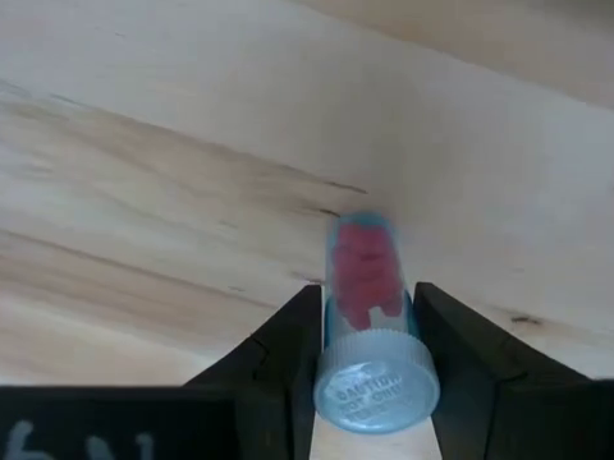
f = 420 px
### Tell me which of the cap near (375, 381) and the pink medicine bottle near (360, 276) is more distant from the lens.
1) the pink medicine bottle
2) the cap
1

### the depth at point (389, 173)?
1) 14cm
2) 44cm
3) 8cm
4) 25cm
1

### depth of point (119, 339)
1) 63cm
2) 18cm
3) 116cm
4) 34cm
2

### Given point (430, 396) and point (551, 306), return the one closer to the camera.
1) point (551, 306)
2) point (430, 396)
2

### Estimate the distance between the camera and point (12, 160).
1) 15cm
2) 31cm
1

### which is nearer, point (559, 148) or point (512, 431)
1) point (559, 148)
2) point (512, 431)
2

